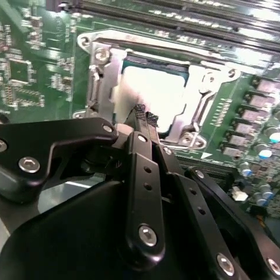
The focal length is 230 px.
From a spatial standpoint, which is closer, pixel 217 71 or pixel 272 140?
pixel 217 71

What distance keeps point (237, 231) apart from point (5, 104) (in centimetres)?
17.4

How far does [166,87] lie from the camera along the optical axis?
149 millimetres

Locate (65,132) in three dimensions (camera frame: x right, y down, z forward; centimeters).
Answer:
(-3.0, -0.3, 9.2)

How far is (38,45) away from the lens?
0.476 feet

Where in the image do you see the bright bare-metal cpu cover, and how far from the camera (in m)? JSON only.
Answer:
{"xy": [101, 78], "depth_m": 0.150}

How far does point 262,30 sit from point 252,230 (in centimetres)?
10.8

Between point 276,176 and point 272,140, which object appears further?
point 276,176

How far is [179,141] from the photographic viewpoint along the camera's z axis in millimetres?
173

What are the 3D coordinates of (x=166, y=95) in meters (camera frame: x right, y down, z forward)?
(0.017, -0.029, 0.152)

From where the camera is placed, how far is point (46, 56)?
0.149 metres

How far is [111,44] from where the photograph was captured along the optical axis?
0.139 metres

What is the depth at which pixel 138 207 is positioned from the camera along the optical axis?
0.230 feet

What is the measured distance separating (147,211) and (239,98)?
0.119 meters

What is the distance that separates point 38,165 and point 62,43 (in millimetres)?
103

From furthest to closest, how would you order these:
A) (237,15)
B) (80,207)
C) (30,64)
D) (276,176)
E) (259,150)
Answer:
1. (276,176)
2. (259,150)
3. (30,64)
4. (237,15)
5. (80,207)

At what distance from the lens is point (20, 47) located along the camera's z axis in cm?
14.6

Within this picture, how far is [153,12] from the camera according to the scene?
13.0 cm
